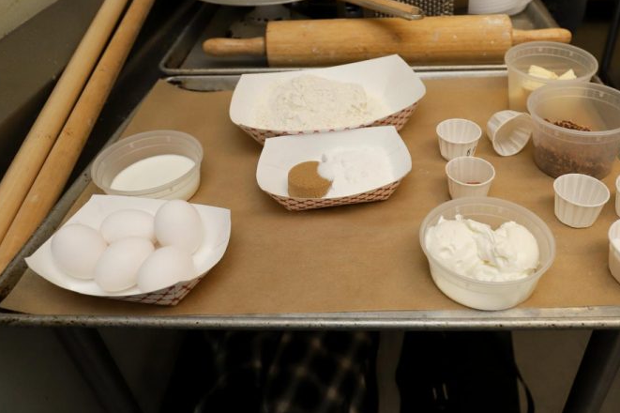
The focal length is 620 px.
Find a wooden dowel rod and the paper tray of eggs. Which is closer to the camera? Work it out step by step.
Wooden dowel rod: at (59, 100), depth ≈ 68.8 cm
Paper tray of eggs: at (134, 249), depth ≈ 52.4 cm
Comparison: 52.4 < 68.8
Closer: paper tray of eggs
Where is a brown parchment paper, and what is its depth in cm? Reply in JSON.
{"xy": [355, 236], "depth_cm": 58.3}
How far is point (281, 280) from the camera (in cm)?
54.4
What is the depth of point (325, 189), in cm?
60.0
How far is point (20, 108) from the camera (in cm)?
68.7
